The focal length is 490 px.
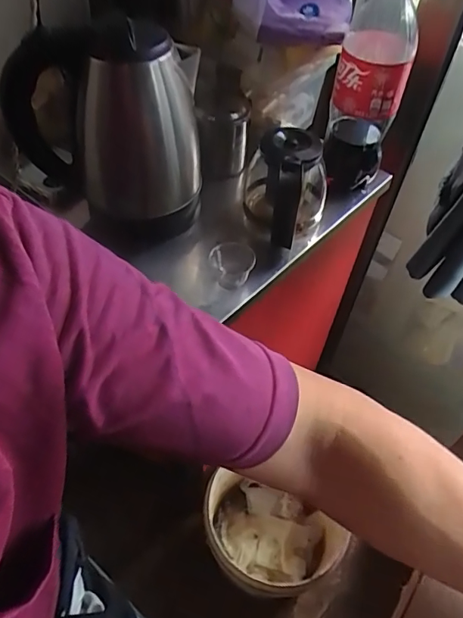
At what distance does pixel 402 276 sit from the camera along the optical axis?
1.23 meters

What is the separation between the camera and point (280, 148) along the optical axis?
0.56 meters

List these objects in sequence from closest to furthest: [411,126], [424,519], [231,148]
[424,519] → [231,148] → [411,126]

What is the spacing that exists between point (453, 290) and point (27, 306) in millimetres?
583

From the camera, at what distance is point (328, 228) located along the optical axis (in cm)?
65.8

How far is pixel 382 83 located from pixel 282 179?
0.527 ft

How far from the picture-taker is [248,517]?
1.04 m

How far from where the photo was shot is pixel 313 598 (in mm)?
1013

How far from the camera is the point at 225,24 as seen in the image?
60.7 cm

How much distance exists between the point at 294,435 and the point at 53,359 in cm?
16.0

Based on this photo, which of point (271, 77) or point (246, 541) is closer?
point (271, 77)

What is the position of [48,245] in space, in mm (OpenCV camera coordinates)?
(-89, -31, 235)

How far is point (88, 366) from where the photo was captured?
0.795 ft

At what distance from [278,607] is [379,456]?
872 mm

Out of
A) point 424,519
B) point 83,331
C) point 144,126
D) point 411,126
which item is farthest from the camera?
point 411,126

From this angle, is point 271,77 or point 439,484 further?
point 271,77

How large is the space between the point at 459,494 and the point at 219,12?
592mm

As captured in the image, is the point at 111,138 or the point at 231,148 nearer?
the point at 111,138

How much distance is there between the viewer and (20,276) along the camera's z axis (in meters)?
0.21

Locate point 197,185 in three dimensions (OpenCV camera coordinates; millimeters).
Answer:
(-43, -156, 616)

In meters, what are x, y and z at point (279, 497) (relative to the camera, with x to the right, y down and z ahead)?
(0.103, 0.405, 1.043)

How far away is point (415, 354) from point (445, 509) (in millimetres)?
1085

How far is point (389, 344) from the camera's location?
135.7 cm
